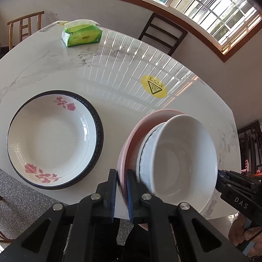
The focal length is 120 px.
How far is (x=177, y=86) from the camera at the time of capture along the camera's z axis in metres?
0.45

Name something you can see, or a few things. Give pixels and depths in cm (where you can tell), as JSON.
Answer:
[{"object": "dark band", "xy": [99, 134]}, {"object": "plain white glossy bowl", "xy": [181, 159], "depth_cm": 16.7}, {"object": "white marble-patterned desk", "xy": [46, 66], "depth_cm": 26.4}, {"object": "dark wooden chair", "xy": [163, 34]}, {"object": "round yellow heat-warning sticker", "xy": [155, 86], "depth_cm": 38.9}, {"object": "pale pink round plate", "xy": [133, 137], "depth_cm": 12.1}]

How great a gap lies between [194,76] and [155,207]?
70.6cm

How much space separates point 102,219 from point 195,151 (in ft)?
0.49

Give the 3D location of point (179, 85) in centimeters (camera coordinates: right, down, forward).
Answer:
(20.5, -19.2, 46.3)

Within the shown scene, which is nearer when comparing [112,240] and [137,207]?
[137,207]

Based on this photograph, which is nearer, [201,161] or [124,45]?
[201,161]

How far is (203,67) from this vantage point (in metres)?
1.01

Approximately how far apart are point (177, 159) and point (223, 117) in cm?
61.9

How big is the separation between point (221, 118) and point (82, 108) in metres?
0.66

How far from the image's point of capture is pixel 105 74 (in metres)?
0.33

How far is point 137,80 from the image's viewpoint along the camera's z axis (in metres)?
0.37

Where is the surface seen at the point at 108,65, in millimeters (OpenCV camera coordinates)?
(-66, -211, 349)

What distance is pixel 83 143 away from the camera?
0.696 feet

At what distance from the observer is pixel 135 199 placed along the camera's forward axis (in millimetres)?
76

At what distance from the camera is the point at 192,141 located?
0.516ft

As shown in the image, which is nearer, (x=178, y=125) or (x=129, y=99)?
(x=178, y=125)

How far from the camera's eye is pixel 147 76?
39.6cm
